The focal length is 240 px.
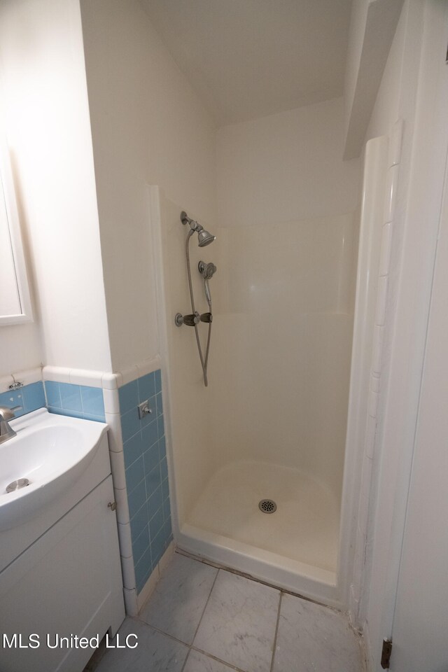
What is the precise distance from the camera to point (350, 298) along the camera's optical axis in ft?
4.54

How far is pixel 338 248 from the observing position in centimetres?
147

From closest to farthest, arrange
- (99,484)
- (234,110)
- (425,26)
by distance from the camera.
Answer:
(425,26)
(99,484)
(234,110)

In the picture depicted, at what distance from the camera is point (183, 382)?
1.30 metres

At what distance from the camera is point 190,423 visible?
141cm

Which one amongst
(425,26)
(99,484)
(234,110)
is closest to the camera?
(425,26)

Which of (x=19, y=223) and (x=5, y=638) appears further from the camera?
(x=19, y=223)

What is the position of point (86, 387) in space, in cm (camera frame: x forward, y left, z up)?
(89, 51, -19)

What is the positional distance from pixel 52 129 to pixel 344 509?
5.67 ft

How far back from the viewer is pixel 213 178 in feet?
5.40

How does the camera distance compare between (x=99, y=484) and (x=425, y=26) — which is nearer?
(x=425, y=26)

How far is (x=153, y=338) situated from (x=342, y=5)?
1.54 metres

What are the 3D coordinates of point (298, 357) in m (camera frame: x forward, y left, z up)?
(1.64, -0.51, -0.15)

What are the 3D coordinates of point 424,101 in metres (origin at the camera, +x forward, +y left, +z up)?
(0.57, -0.47, 0.55)

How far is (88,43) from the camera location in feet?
2.42

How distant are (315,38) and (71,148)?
1.19 metres

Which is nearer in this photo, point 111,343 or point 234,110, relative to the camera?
point 111,343

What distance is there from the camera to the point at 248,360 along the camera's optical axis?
176cm

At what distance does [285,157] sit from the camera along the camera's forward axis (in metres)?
1.54

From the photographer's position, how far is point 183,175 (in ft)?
4.19

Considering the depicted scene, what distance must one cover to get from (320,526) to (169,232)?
5.66ft

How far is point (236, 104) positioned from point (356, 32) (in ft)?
2.56

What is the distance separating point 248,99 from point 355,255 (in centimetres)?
111
